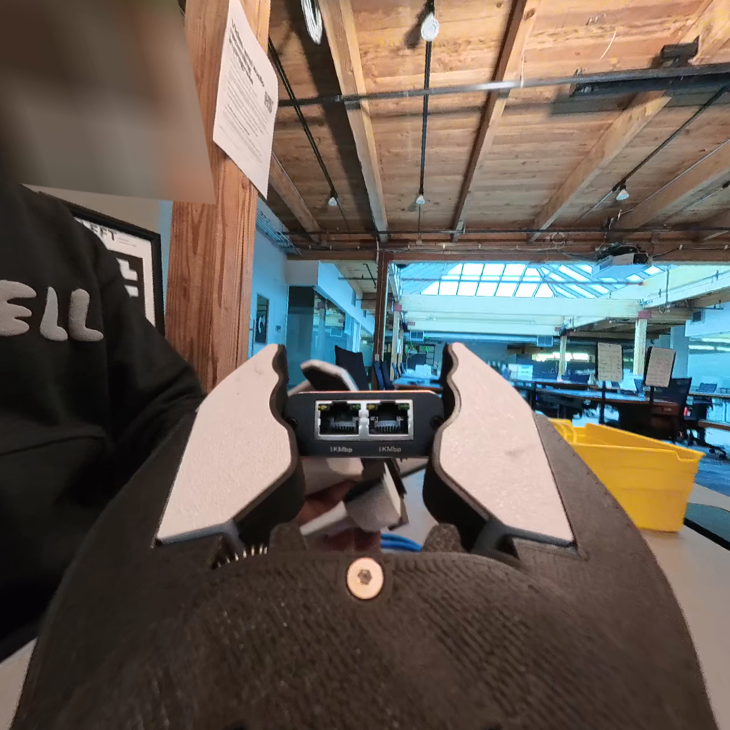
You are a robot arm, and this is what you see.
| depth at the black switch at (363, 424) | 10 cm |
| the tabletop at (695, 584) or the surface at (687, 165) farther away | the surface at (687, 165) |
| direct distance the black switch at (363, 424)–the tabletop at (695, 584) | 40 cm |
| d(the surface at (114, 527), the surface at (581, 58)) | 382 cm |
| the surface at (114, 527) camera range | 6 cm |
